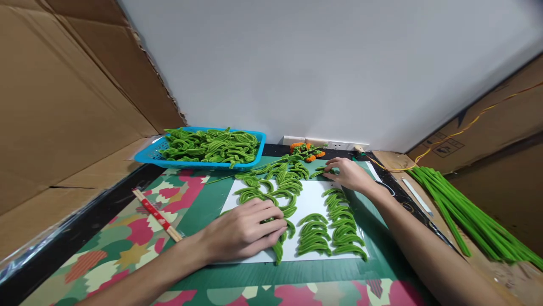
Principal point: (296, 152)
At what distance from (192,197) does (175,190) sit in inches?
2.03

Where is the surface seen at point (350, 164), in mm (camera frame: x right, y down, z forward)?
(137, 40, 344)

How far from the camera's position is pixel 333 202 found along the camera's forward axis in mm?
331

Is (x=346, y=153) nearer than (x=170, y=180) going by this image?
No

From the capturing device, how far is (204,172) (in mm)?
375

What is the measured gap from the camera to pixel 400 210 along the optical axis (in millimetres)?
262

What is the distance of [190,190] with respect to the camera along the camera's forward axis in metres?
0.323

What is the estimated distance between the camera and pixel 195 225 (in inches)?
10.31

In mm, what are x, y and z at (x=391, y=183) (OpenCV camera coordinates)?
(306, 135, 438)

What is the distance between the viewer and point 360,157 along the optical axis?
1.781ft

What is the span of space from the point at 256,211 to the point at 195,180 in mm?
231

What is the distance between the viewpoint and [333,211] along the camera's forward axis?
312mm

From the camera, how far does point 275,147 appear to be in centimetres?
53.0

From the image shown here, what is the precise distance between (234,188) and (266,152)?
21.8 cm

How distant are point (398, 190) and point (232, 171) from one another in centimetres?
50.4

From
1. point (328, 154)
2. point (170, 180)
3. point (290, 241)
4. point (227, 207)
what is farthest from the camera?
point (328, 154)

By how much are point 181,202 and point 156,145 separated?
0.225 meters

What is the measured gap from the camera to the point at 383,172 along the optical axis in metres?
0.477

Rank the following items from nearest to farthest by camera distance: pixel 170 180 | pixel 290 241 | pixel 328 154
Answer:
1. pixel 290 241
2. pixel 170 180
3. pixel 328 154

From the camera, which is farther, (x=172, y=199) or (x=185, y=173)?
(x=185, y=173)

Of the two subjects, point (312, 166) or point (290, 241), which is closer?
point (290, 241)

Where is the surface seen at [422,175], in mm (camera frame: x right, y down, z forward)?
(420, 104, 453)

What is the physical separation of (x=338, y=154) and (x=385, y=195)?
0.917 feet
